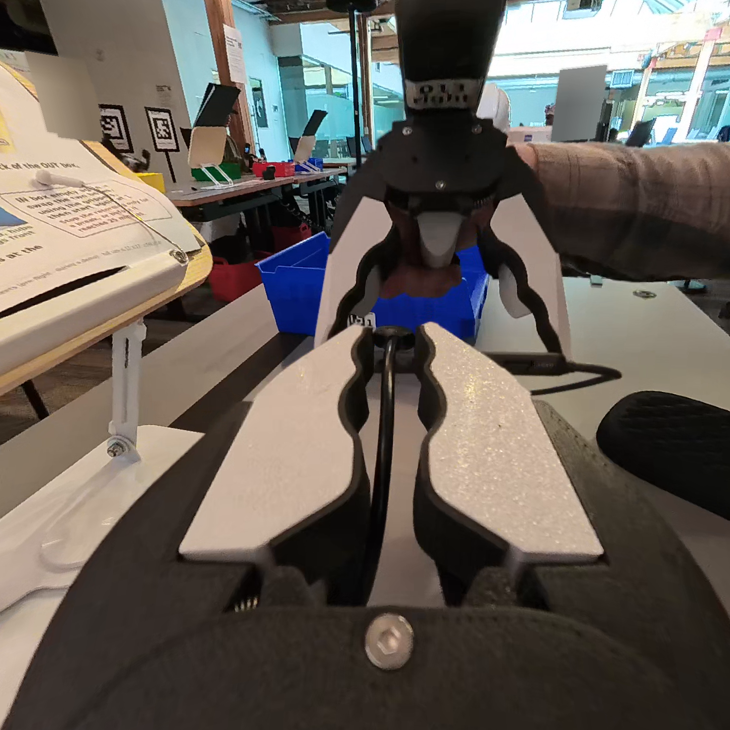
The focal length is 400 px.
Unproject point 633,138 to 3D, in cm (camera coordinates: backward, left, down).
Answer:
(-211.2, -149.7, -125.5)

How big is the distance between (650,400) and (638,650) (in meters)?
0.40

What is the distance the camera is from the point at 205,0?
12.190ft

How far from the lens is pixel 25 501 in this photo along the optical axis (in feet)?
1.10

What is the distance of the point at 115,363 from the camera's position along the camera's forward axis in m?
0.32

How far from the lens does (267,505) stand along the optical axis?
0.233 feet

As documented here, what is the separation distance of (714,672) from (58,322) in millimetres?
254

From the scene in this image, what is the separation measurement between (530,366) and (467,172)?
11.7 cm

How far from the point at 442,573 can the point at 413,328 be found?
312 millimetres

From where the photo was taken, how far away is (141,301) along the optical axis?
267 millimetres

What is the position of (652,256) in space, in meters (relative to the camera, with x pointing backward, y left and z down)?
(-0.317, -0.241, -0.091)

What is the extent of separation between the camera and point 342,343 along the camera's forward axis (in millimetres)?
115

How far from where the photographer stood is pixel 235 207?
8.287 feet

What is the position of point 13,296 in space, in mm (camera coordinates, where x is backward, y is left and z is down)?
(-200, 163, -32)

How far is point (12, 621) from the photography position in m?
0.25

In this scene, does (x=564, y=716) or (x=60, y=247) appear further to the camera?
(x=60, y=247)

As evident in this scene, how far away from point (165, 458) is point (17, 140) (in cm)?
25.0

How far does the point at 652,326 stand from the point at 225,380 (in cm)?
58.3

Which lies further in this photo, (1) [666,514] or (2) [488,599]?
(1) [666,514]

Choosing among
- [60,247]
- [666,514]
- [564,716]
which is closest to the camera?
[564,716]

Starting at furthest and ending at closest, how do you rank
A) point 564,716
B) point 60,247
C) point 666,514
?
point 666,514
point 60,247
point 564,716

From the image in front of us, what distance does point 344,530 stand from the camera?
0.07m
